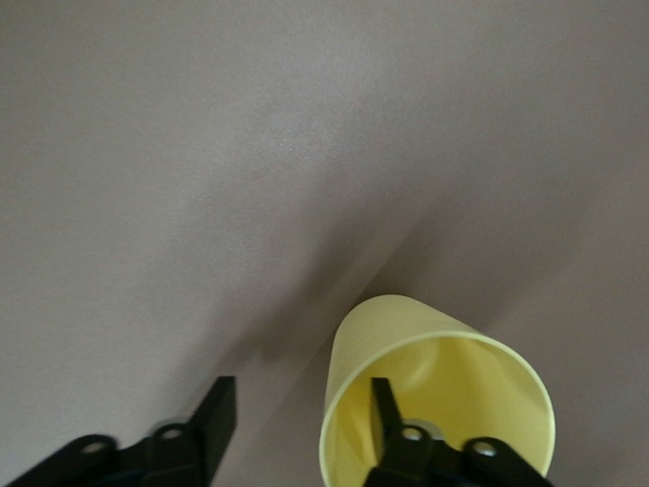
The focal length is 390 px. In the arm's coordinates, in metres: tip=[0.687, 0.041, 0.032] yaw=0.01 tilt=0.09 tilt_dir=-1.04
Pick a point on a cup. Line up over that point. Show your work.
Cup: pixel (445, 355)
Where the gripper would land: (304, 350)
Error right in the picture ≈ 0.072 m
Error up in the picture ≈ -0.001 m
Picture right, in the arm's axes = (cos(yaw), sin(yaw)) = (cos(0.01), sin(0.01)) = (1.000, 0.010)
Picture up, in the arm's axes = (-sin(yaw), cos(yaw)) = (-0.010, 1.000)
Move = error right · picture right + error up · picture up = 0.072 · (1.000, 0.010) + (-0.001) · (-0.010, 1.000) = (0.072, 0.000) m
Goal = tip + move = (0.687, 0.041) + (0.072, 0.000) = (0.759, 0.041) m
Distance to move = √(0.072² + 0.000²) = 0.072 m
Lined up before the move (within 0.02 m)? 0.072 ≥ 0.02, so no
